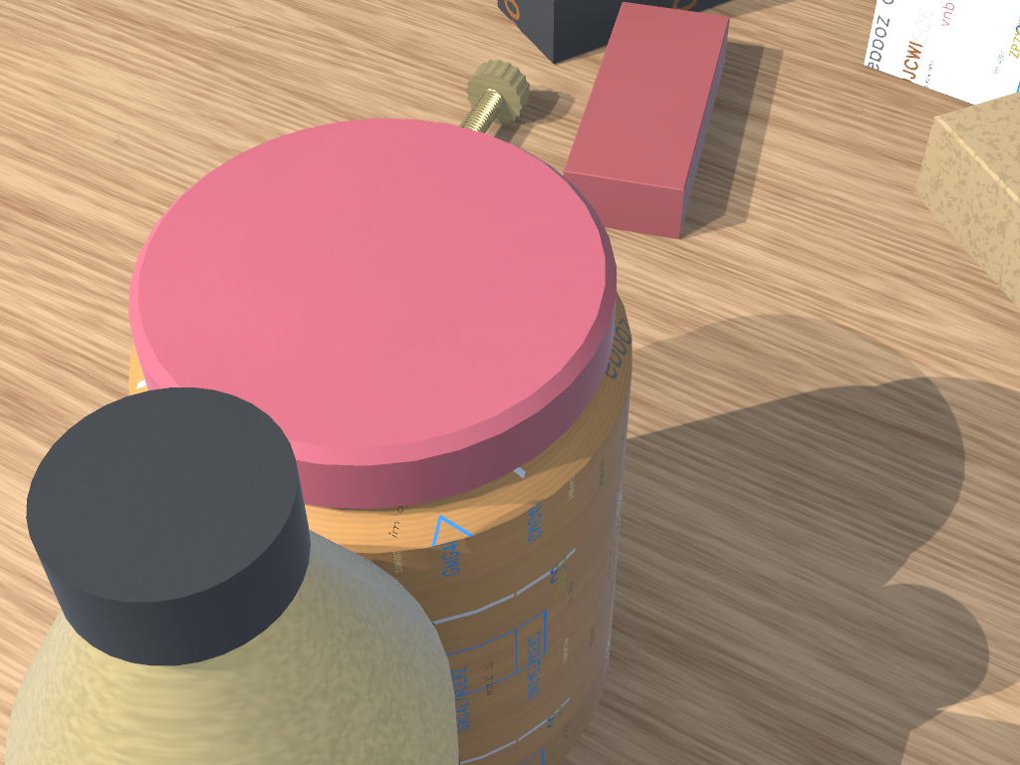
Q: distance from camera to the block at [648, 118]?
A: 17.4 inches.
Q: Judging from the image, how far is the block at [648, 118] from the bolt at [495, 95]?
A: 2.0 inches.
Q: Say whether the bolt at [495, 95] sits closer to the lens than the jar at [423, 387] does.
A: No.
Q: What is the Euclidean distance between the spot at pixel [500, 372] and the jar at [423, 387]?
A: 0.5 inches.
